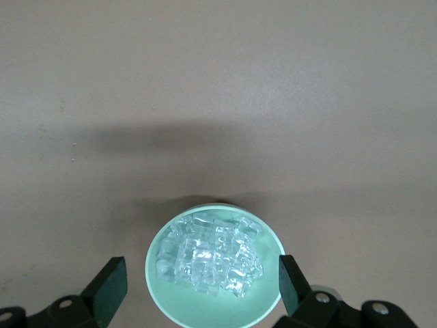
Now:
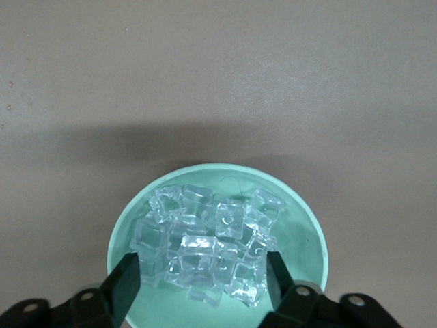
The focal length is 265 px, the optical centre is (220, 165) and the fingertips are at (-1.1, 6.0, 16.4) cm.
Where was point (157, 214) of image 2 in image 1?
[176, 234]
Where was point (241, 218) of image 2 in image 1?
[231, 238]
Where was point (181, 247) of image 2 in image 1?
[192, 257]
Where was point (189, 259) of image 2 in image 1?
[198, 265]
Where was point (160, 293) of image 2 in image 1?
[177, 288]
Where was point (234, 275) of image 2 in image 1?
[227, 275]
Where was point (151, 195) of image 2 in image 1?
[172, 224]
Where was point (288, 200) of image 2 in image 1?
[263, 226]
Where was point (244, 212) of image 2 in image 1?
[233, 233]
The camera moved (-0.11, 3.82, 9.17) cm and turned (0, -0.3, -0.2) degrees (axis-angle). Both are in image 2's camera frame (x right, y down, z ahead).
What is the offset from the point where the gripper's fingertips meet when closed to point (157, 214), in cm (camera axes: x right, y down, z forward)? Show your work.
In image 1: (176, 234)
Lens distortion: small
With the camera's turn undone = (176, 234) rotated by (0, 0.3, 0.2) degrees = (177, 234)
Shift in x = 177 − 157 = 20 px
Pixels from centre = 177 − 220 = -43 px
Depth = (focal length × move right − pixels from centre × move ahead) ÷ shift = (265 × (-0.11) − (-43) × 9.17) ÷ 20 = (-29.15 − (-394.31)) ÷ 20 = 365.16 ÷ 20 = 18.3 cm
Right of the camera = (x − centre x) × depth ÷ focal length = (157 − 220) × 18.3 ÷ 265 = -4.4 cm
Down from the camera = (y − centre y) × depth ÷ focal length = (214 − 165) × 18.3 ÷ 265 = 3.4 cm
From the fingertips = (right, down, depth) − fingertips = (-4.4, 3.4, 18.3) − (-1.1, 6.0, 16.4) = (-3.3, -2.6, 1.9) cm
Is that point where the fingertips would close? no
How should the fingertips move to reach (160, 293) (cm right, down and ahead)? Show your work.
In image 1: (177, 288)
Lens distortion: small
With the camera's turn undone = (177, 288) rotated by (0, 0.3, 0.2) degrees = (178, 288)
Shift in x = 178 − 160 = 18 px
Pixels from centre = 178 − 220 = -42 px
Depth = (focal length × move right − pixels from centre × move ahead) ÷ shift = (265 × (-0.11) − (-42) × 9.17) ÷ 18 = (-29.15 − (-385.14)) ÷ 18 = 355.99 ÷ 18 = 19.8 cm
Right of the camera = (x − centre x) × depth ÷ focal length = (160 − 220) × 19.8 ÷ 265 = -4.5 cm
Down from the camera = (y − centre y) × depth ÷ focal length = (293 − 165) × 19.8 ÷ 265 = 9.6 cm
From the fingertips = (right, down, depth) − fingertips = (-4.5, 9.6, 19.8) − (-1.1, 6.0, 16.4) = (-3.4, 3.6, 3.4) cm
Is that point where the fingertips would close? no
